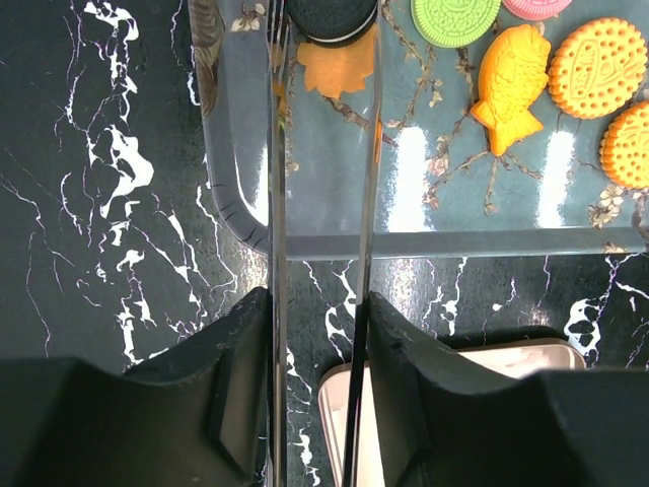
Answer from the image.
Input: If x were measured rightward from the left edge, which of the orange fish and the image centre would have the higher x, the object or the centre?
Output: the object
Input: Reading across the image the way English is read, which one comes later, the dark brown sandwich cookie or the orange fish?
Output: the orange fish
